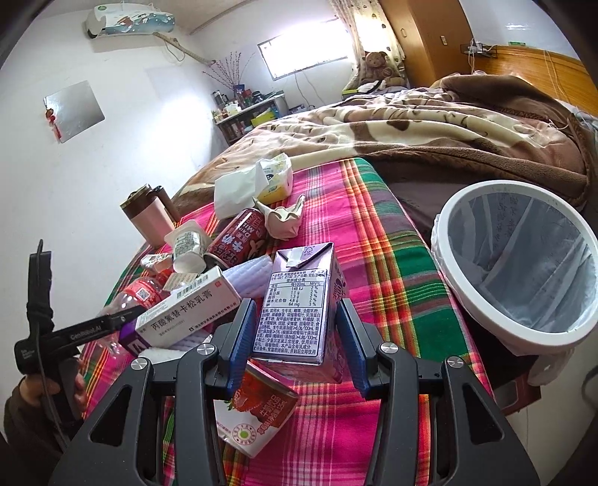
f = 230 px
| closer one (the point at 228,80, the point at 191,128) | point at 191,128 |
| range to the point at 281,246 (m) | 0.29 |
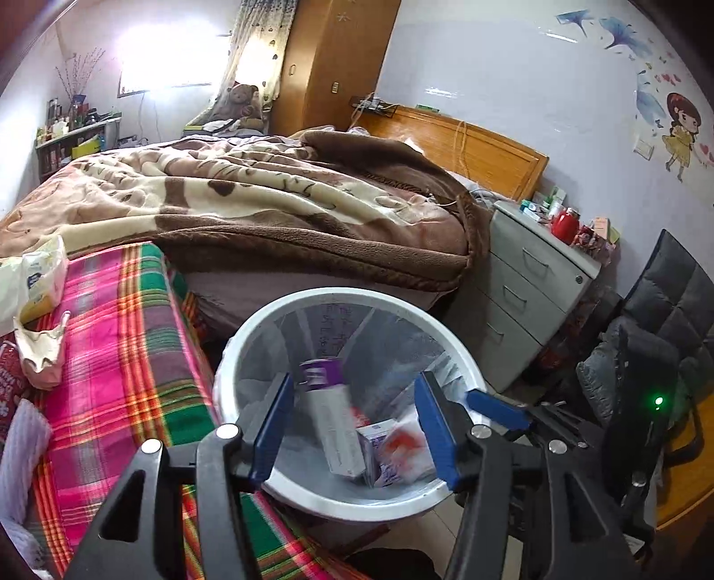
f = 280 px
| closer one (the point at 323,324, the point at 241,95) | point at 323,324 |
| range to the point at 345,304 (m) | 0.32 |
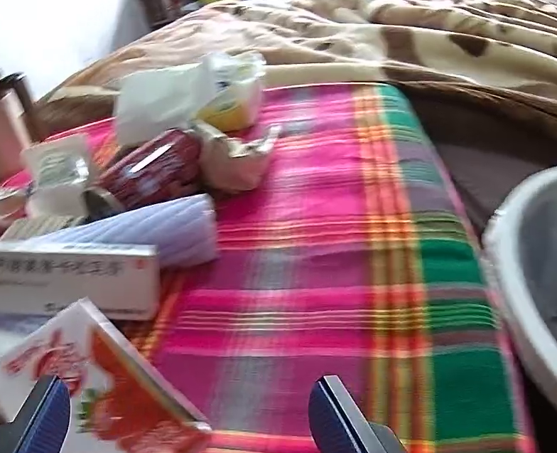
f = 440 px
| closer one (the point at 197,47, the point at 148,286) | point at 148,286 |
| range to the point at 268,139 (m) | 0.31 |
